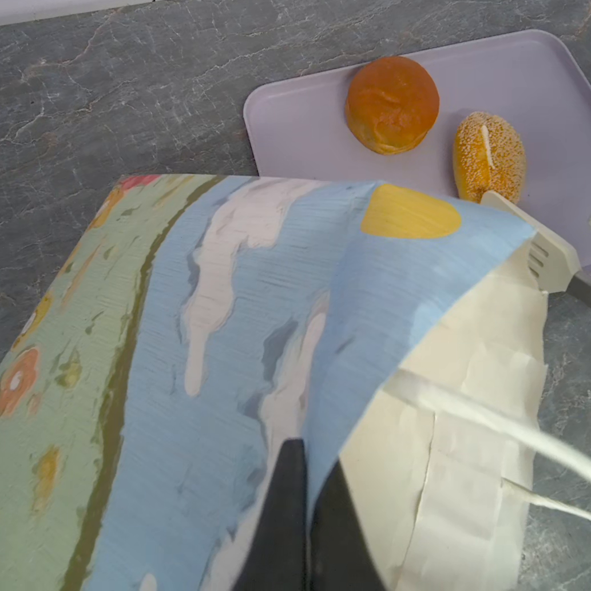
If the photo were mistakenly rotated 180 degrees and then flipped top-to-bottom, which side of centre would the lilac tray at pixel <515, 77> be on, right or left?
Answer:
Left
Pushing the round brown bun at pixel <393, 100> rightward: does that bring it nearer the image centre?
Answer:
No
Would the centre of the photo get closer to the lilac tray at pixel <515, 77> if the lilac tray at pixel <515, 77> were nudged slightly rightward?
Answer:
No
